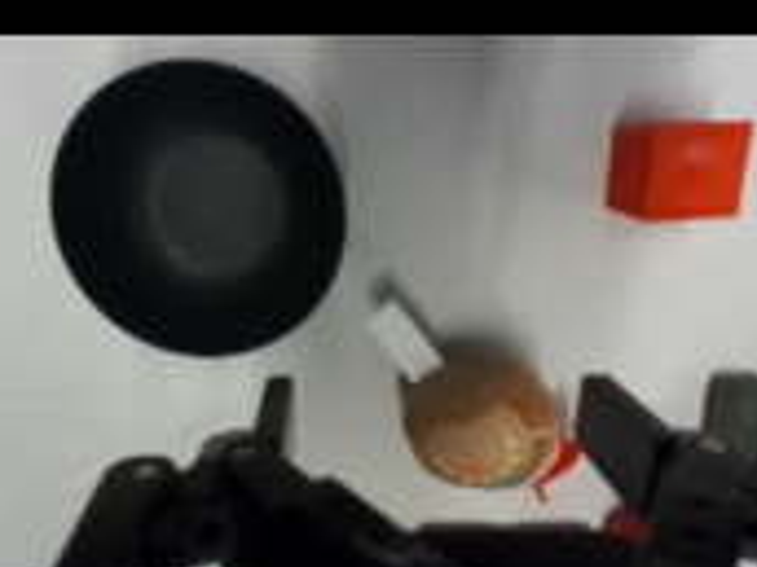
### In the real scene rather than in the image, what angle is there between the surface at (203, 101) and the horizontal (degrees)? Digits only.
67

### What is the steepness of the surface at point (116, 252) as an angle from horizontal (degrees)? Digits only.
63

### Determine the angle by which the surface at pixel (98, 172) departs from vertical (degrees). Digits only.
20

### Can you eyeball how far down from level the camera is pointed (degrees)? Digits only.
75

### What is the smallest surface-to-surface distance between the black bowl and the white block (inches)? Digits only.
1.6

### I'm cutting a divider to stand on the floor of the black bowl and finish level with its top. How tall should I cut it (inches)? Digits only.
2.4

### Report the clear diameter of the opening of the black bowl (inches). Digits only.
6.5

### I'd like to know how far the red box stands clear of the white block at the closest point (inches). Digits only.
5.7

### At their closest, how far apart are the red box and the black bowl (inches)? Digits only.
6.9

